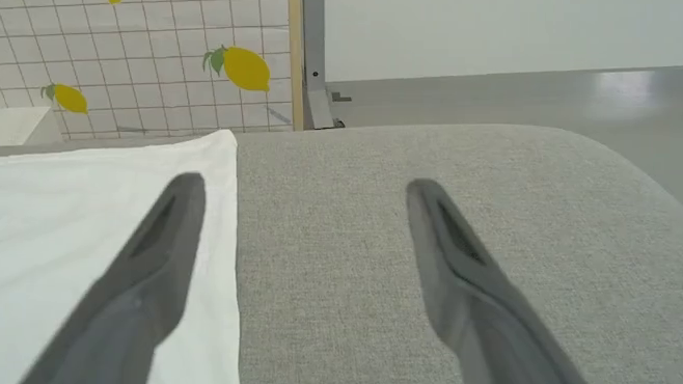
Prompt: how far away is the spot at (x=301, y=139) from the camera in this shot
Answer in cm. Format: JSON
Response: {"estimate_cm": 44.5}

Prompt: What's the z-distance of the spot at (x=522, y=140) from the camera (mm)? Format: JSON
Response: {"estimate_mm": 462}

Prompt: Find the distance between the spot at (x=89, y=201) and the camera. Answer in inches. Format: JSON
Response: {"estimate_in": 13.7}

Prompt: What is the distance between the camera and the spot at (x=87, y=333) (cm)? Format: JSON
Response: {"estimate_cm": 6.8}

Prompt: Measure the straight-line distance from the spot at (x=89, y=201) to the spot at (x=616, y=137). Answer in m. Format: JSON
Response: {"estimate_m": 1.106}

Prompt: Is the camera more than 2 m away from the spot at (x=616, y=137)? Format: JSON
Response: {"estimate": false}

